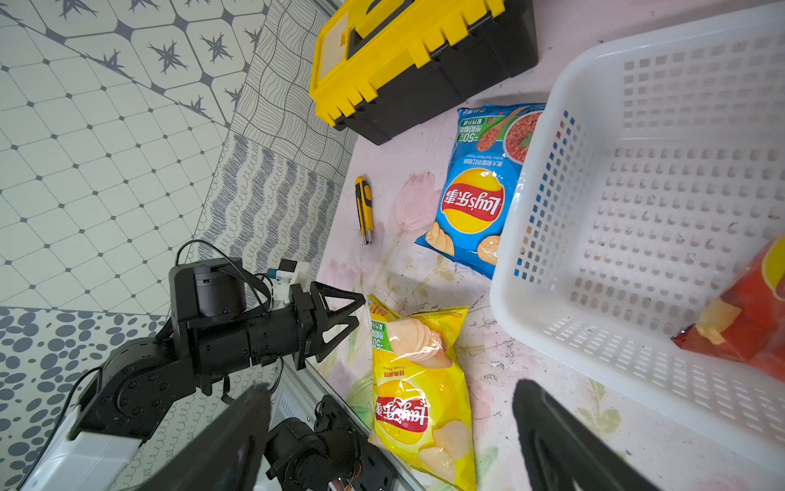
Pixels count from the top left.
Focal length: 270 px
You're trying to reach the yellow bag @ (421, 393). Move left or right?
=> right
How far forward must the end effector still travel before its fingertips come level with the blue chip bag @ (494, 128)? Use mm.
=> 305 millimeters
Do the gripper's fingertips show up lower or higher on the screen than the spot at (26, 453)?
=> higher
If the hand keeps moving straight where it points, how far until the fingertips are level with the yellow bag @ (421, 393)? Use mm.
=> 168 millimeters
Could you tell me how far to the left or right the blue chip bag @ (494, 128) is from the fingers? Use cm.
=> 13.0 centimeters right
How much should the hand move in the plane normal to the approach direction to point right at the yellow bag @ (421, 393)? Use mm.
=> 39 millimeters right, then 228 millimeters down
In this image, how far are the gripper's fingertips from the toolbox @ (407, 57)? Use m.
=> 0.402 meters
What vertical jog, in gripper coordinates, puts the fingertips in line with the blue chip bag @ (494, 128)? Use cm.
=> 5.0 centimeters up
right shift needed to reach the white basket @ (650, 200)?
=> yes
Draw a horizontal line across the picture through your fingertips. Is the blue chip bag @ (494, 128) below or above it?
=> above
